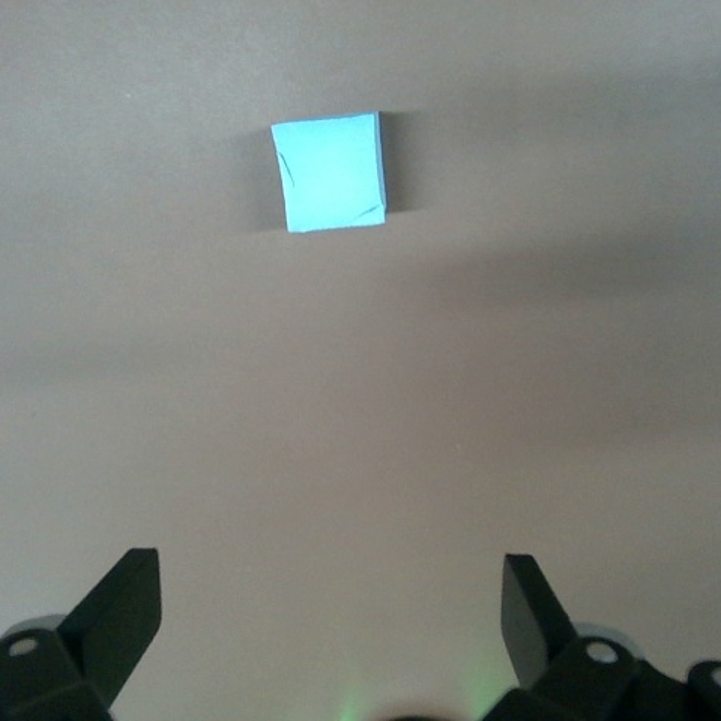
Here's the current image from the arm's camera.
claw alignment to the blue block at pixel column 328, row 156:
0.013m left, 0.167m up.
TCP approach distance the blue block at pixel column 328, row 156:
0.182m.
